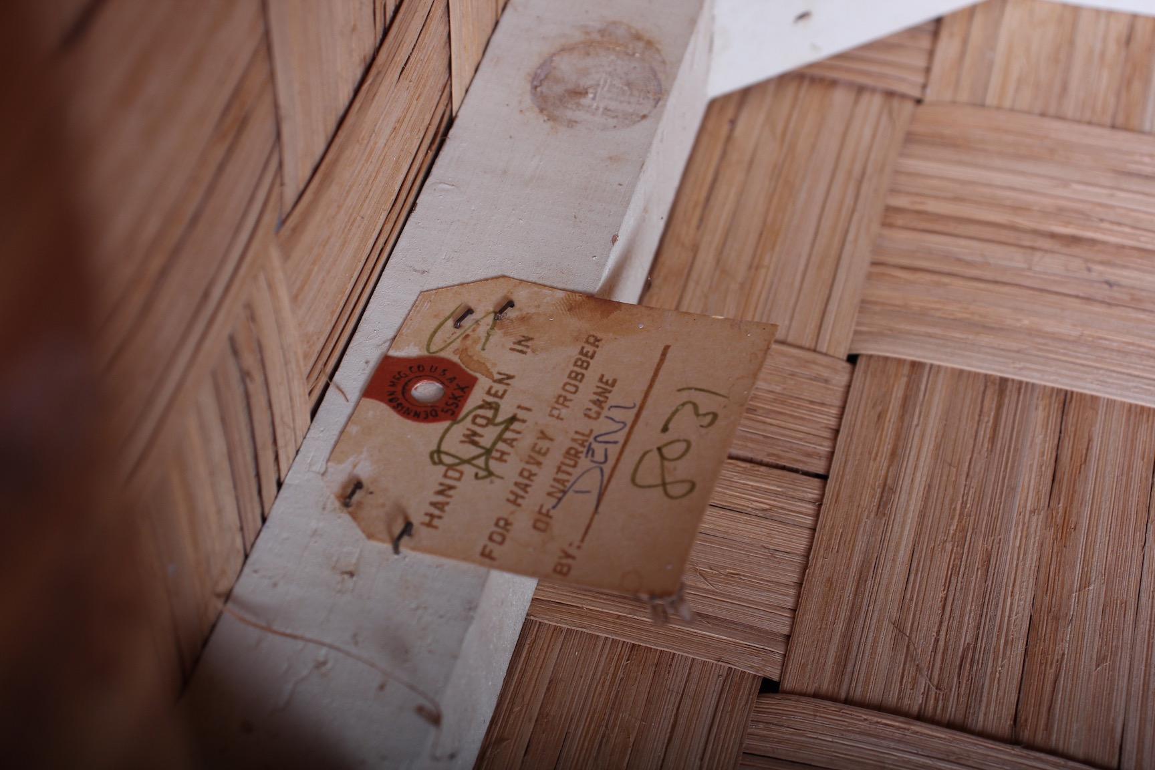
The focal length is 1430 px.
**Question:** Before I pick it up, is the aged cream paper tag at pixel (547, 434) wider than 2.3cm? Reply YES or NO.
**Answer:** YES

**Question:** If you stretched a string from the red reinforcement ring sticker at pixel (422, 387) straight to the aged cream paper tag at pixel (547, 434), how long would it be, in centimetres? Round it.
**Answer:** I'd say 3cm.

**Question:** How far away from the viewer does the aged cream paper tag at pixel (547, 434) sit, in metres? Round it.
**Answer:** It's 0.27m away.

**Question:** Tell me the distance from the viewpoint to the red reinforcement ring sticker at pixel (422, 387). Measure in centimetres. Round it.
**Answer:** About 28cm.

